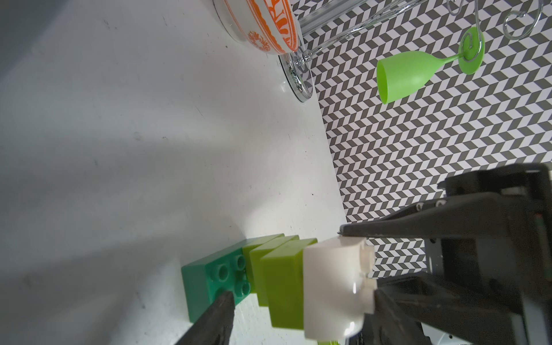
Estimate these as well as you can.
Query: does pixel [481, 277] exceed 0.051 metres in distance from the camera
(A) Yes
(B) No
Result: (A) Yes
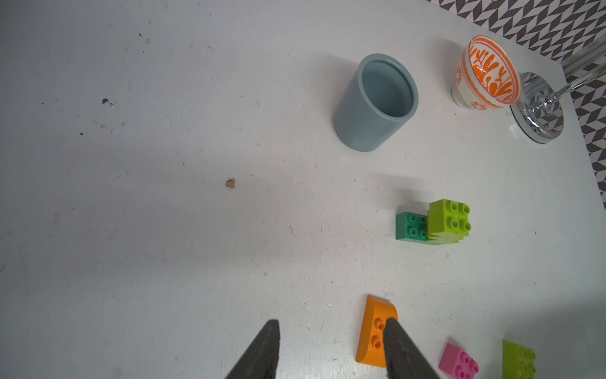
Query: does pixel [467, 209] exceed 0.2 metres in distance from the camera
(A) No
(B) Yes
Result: (B) Yes
